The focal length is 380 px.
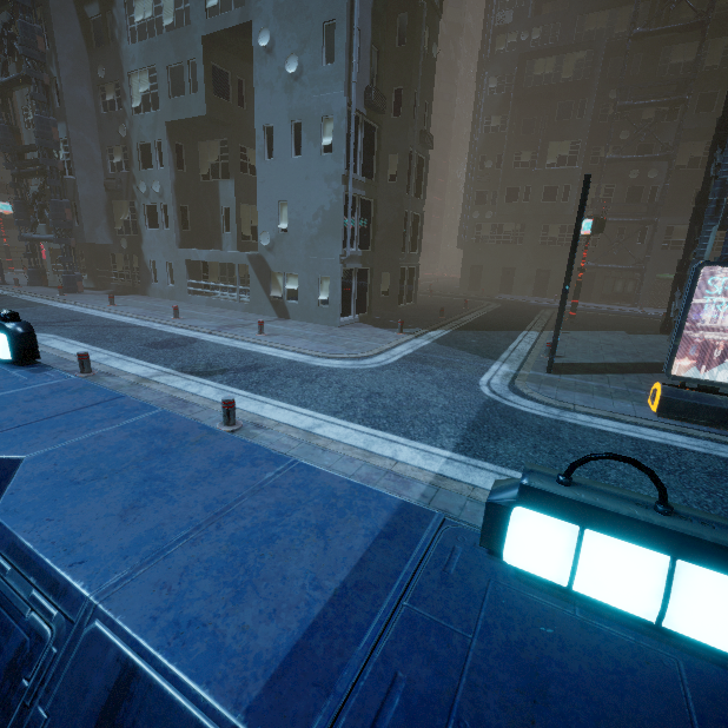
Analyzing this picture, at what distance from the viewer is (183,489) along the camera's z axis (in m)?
2.04

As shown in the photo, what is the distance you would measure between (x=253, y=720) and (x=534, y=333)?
61.2ft

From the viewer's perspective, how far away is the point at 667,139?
2809 centimetres

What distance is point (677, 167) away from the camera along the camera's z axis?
96.3 ft

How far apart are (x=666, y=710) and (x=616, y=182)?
3816 cm

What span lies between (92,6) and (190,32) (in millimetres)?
7690

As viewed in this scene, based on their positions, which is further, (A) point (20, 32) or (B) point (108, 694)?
(A) point (20, 32)

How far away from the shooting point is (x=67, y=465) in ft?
7.23

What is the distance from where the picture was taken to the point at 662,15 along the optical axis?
26476 mm

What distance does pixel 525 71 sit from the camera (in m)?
30.2

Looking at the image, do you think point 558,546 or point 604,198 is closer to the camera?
point 558,546

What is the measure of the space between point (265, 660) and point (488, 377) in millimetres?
10368

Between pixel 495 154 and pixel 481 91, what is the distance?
24.6 ft

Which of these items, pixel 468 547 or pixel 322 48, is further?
pixel 322 48

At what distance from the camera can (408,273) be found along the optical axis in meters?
22.2

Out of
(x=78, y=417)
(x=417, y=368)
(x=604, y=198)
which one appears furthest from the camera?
(x=604, y=198)

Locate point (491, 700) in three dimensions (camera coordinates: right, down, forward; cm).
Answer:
(39, 102, 114)

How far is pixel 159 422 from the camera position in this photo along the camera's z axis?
2786 millimetres

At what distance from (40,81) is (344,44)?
671 inches

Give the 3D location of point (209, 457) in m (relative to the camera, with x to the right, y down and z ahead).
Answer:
(-0.97, 0.59, 2.36)

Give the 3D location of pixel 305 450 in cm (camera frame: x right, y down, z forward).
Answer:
(-99, 147, 641)

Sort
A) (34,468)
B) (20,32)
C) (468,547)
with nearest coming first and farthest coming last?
(468,547) → (34,468) → (20,32)

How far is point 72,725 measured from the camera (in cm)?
123
